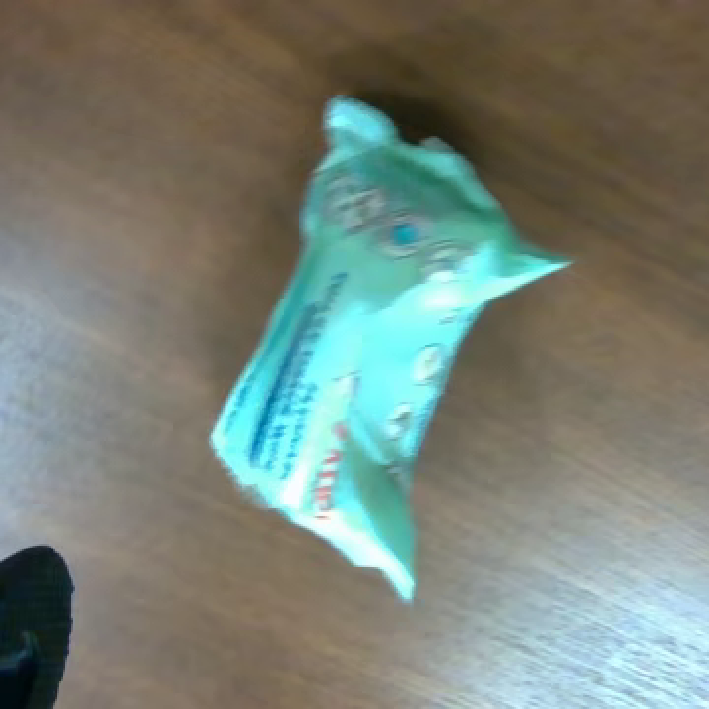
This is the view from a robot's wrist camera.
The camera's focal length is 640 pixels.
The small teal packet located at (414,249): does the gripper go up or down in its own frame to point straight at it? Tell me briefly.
It's up in the gripper's frame.
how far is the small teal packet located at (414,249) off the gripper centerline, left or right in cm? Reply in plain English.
0.2 cm left to line up with the small teal packet.
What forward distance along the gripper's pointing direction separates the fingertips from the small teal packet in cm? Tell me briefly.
The small teal packet is 7.5 cm ahead.
